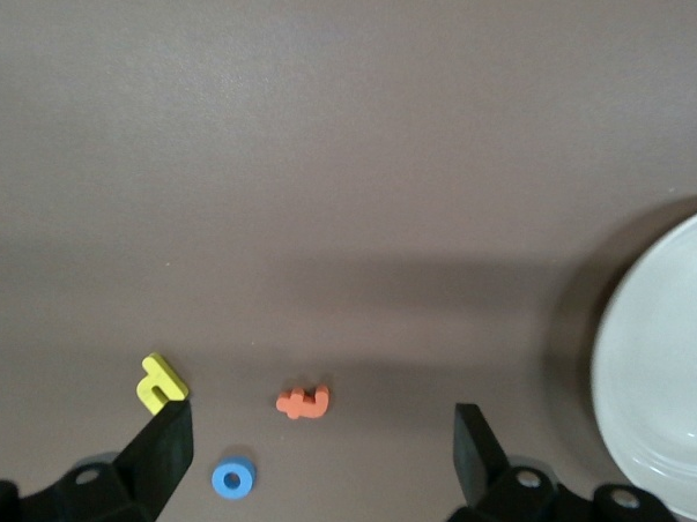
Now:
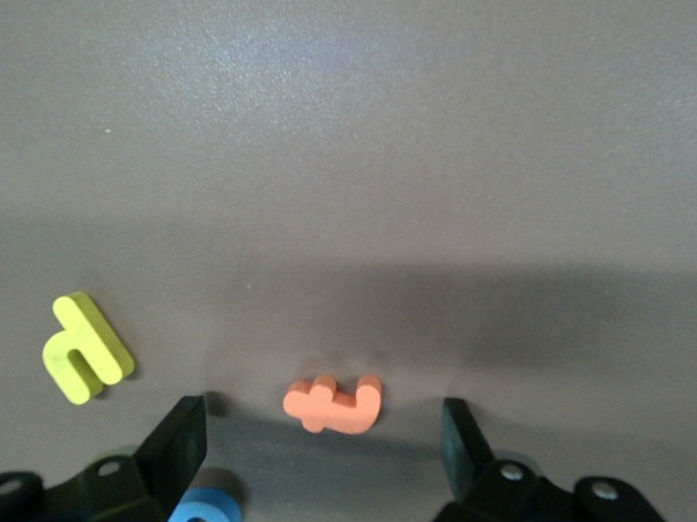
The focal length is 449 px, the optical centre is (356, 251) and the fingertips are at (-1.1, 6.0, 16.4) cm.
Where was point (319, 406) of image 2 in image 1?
[295, 405]
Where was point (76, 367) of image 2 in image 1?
[157, 396]
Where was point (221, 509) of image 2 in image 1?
[244, 466]
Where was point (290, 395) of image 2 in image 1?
[279, 400]
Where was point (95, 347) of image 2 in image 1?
[167, 383]
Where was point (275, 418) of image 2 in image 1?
[272, 413]
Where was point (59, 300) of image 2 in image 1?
[145, 359]
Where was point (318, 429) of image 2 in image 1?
[296, 417]
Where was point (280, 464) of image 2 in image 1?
[275, 438]
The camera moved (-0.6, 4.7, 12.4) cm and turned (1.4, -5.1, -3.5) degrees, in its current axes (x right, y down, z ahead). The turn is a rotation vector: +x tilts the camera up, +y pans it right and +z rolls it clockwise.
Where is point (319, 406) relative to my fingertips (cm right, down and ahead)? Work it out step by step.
In image 1: (295, 405)
Lens distortion: small
With the camera's turn undone = (295, 405) rotated by (-1.4, 5.1, 3.5) degrees = (325, 413)
Parallax in y = 413 - 406 = 7 px, too small to triangulate
Depth ≈ 14.4 cm
Right of the camera = (x - centre x) × depth / focal length = (319 - 356) × 14.4 / 449 = -1.2 cm
Down from the camera = (y - centre y) × depth / focal length = (406 - 251) × 14.4 / 449 = 5.0 cm
Offset = (right, down, depth) - fingertips = (-1.2, 5.0, 14.4) - (-1.1, 6.0, 16.4) = (-0.1, -1.0, -2.0) cm
Between the fingers? maybe
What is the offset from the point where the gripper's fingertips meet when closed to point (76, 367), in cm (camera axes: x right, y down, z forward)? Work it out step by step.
In image 1: (157, 396)
Lens distortion: small
With the camera's turn undone = (157, 396) rotated by (-1.4, 5.1, 3.5) degrees = (193, 392)
Parallax in x = 193 - 76 = 117 px
Pixels from centre = 193 - 356 = -163 px
Depth = (focal length × move right - pixels from centre × move ahead) / parallax = (449 × (-0.6) - (-163) × 12.4) / 117 = (-269.4 - (-2021.2)) / 117 = 1751.8 / 117 = 15.0 cm
Right of the camera = (x - centre x) × depth / focal length = (76 - 356) × 15.0 / 449 = -9.4 cm
Down from the camera = (y - centre y) × depth / focal length = (367 - 251) × 15.0 / 449 = 3.9 cm
Offset = (right, down, depth) - fingertips = (-9.4, 3.9, 15.0) - (-1.1, 6.0, 16.4) = (-8.3, -2.1, -1.4) cm
Between the fingers? no
